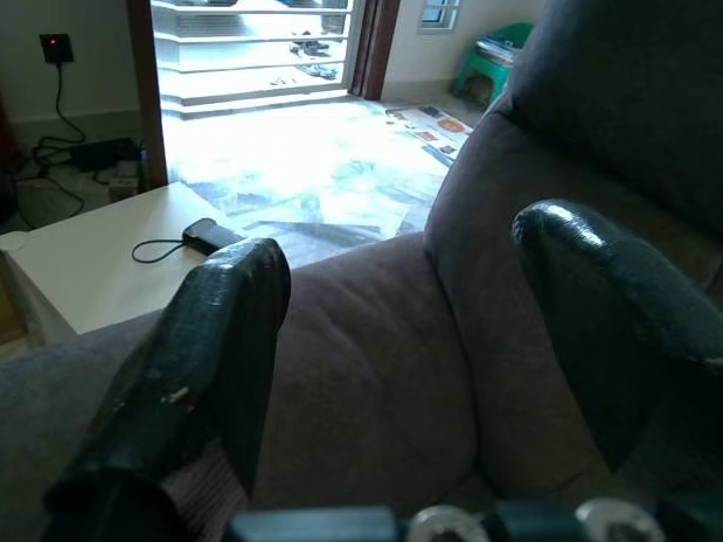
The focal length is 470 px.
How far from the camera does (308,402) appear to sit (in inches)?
15.80

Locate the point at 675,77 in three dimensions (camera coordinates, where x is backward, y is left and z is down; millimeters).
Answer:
(-366, -245, -151)

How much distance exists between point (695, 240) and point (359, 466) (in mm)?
332

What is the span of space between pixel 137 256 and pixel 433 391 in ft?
2.16

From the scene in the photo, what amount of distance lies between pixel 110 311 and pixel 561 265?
83.3cm

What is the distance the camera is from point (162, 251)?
0.90 meters

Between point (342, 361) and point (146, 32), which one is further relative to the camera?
point (146, 32)

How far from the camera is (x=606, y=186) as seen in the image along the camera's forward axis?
420 mm

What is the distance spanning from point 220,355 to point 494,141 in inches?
18.50

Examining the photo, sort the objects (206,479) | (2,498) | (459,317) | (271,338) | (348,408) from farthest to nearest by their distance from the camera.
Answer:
1. (459,317)
2. (348,408)
3. (2,498)
4. (271,338)
5. (206,479)

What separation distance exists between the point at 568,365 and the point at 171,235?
3.128 feet

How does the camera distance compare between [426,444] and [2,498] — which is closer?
[2,498]

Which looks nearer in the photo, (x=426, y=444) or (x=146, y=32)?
(x=426, y=444)

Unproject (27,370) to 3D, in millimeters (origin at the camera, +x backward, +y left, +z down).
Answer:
(-353, 251, 75)

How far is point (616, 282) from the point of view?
0.07 m

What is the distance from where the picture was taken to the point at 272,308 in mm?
89

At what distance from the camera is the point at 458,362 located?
49.0 cm

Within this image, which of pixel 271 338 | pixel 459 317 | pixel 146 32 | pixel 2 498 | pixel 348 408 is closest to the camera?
pixel 271 338

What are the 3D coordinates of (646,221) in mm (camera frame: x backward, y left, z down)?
(-402, -243, -42)

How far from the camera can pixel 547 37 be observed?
1.394ft

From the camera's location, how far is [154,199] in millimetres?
1021

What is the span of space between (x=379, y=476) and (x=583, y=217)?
1.221 feet

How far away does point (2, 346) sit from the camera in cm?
100.7
